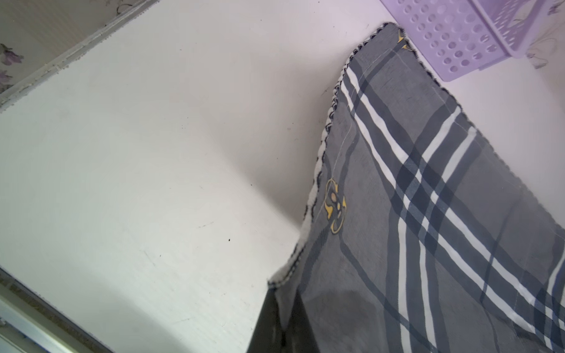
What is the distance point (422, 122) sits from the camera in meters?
0.29

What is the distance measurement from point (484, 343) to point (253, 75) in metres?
0.41

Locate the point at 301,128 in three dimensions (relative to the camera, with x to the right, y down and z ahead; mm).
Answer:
(23, -55, 254)

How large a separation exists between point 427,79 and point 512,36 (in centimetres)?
10.7

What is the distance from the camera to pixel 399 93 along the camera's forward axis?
28.5cm

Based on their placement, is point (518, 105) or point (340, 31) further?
point (518, 105)

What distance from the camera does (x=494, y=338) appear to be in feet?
0.83

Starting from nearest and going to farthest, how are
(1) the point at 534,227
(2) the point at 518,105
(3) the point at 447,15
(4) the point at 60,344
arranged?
(4) the point at 60,344
(3) the point at 447,15
(1) the point at 534,227
(2) the point at 518,105

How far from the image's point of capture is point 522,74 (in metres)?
0.38

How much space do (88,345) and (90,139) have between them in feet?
0.57

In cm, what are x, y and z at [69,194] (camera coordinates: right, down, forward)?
(-19.3, 1.5, 19.3)

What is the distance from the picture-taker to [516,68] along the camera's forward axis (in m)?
0.38

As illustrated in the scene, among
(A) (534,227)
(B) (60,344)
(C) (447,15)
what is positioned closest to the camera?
(B) (60,344)

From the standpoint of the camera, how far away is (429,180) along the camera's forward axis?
27.4cm

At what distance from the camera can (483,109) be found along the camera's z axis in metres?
0.34

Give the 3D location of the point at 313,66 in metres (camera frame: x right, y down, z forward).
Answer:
(0.039, -0.130, 0.265)

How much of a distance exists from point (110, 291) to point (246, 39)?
0.28 metres

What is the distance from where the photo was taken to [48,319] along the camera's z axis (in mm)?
182

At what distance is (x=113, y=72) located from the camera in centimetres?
21.2

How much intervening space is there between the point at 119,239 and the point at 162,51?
0.18m

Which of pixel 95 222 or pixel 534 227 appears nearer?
pixel 95 222

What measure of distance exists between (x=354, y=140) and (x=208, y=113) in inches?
6.63

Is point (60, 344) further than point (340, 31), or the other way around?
point (340, 31)
